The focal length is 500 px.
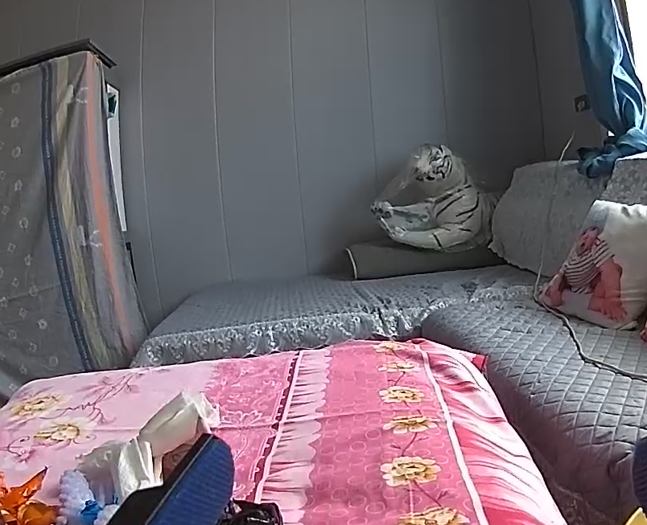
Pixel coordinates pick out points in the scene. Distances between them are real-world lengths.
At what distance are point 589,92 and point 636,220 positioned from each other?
855 mm

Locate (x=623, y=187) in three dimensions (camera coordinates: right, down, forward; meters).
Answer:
(0.988, -0.270, 1.426)

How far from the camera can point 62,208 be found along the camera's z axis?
1893 millimetres

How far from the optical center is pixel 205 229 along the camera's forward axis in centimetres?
247.4

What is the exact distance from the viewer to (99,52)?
197.8 cm

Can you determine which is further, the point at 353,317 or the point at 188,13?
the point at 188,13

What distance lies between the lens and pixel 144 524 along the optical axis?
0.08 meters

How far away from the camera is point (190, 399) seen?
1.463 ft

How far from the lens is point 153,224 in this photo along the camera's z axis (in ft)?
8.03

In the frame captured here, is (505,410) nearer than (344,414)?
No

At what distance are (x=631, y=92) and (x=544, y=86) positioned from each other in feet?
2.95

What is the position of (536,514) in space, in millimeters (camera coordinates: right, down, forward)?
(161, 201, 328)

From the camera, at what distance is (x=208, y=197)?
2.46 meters

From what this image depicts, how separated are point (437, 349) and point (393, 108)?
6.500ft

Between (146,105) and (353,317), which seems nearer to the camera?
(353,317)

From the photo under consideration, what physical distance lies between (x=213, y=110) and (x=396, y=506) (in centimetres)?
236.4

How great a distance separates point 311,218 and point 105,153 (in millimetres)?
1076

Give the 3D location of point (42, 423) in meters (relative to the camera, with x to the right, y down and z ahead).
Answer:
(-0.416, 0.213, 0.600)

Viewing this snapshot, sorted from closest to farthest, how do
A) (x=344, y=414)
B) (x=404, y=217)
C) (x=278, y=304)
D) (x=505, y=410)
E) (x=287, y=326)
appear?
(x=344, y=414) → (x=505, y=410) → (x=287, y=326) → (x=278, y=304) → (x=404, y=217)

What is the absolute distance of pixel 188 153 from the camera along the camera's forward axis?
2426mm

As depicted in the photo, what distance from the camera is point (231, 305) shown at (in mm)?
1945

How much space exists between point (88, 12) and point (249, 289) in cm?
182.1

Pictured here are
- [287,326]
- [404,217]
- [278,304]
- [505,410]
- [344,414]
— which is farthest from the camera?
[404,217]
